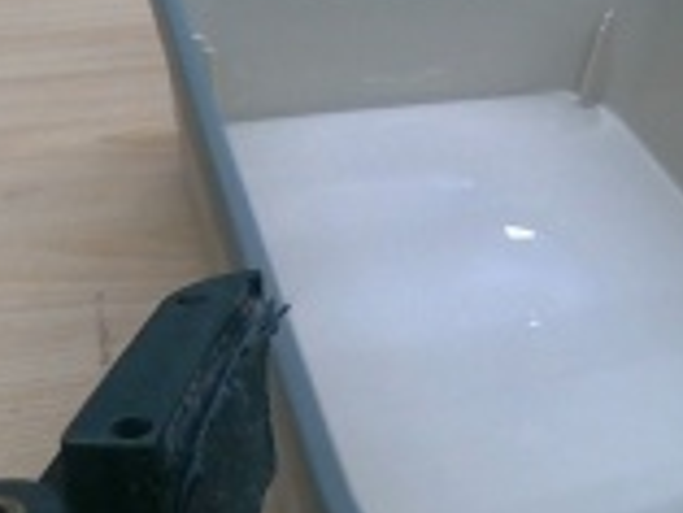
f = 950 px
Operator: Work out whether point [406, 193] or point [524, 497] is the more distant one.
Robot: Point [406, 193].
Operator: Can you see whether point [654, 397] or point [524, 210] is farther from the camera?
Robot: Point [524, 210].
Operator: Which sits closer to the camera, point [76, 293] or point [506, 45], in this frame?
Robot: Point [76, 293].
Operator: What's the camera depth reading for point [54, 354]? (in centimeters)
Robot: About 27.0 cm.
